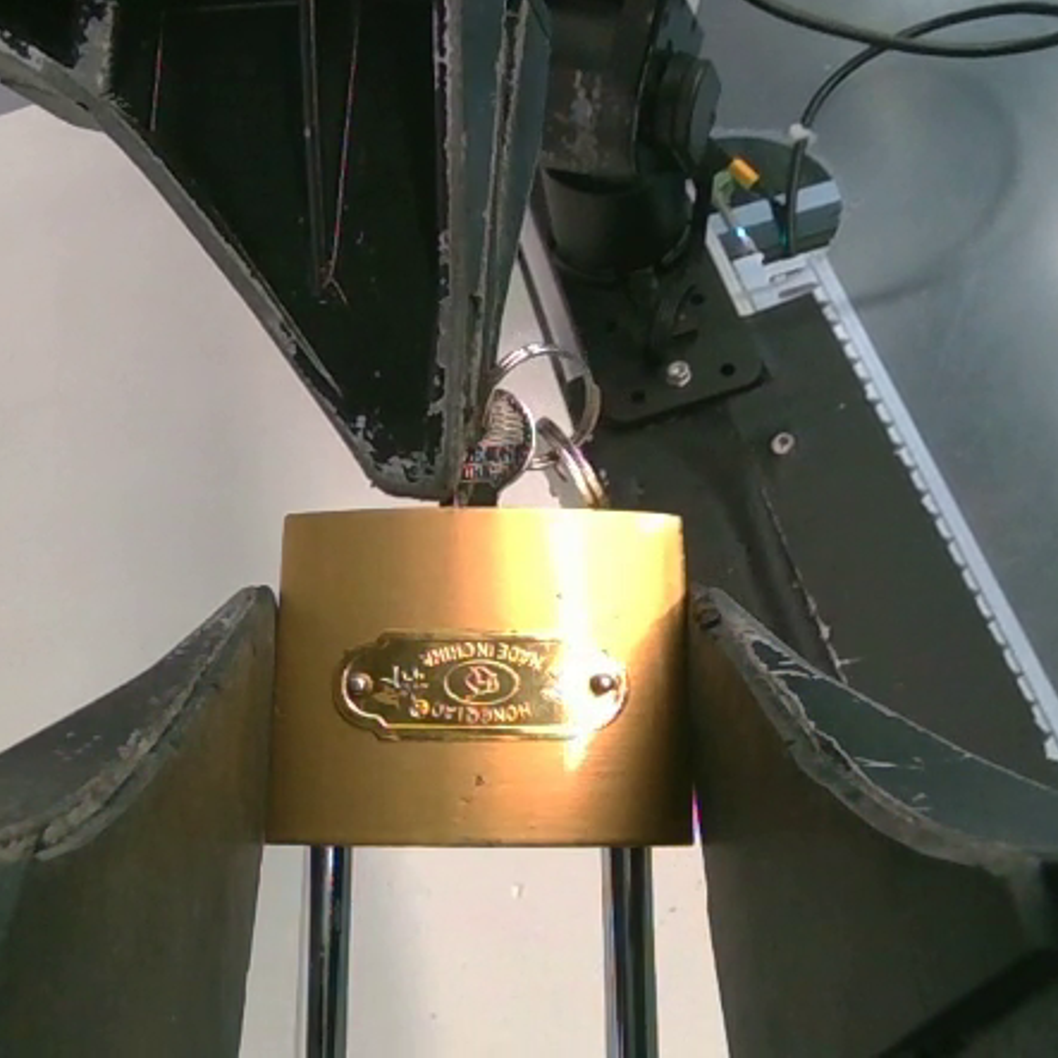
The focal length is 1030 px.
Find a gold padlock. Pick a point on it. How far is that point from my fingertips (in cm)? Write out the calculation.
Where the fingertips would meet: at (486, 611), depth ≈ 14.9 cm
Gold padlock: at (481, 724), depth ≈ 13.4 cm
Ahead = object depth - fingertip depth = 13.4 - 14.9 = -1.5 cm
Right of the fingertips ≈ -0.1 cm
Down from the fingertips ≈ 1.3 cm
Total distance = √(ahead² + right² + down²) = √((-1.5)² + (-0.1)² + 1.3²) = 2.0 cm
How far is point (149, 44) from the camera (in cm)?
16.1
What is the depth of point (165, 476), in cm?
48.0
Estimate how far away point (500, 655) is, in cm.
13.6
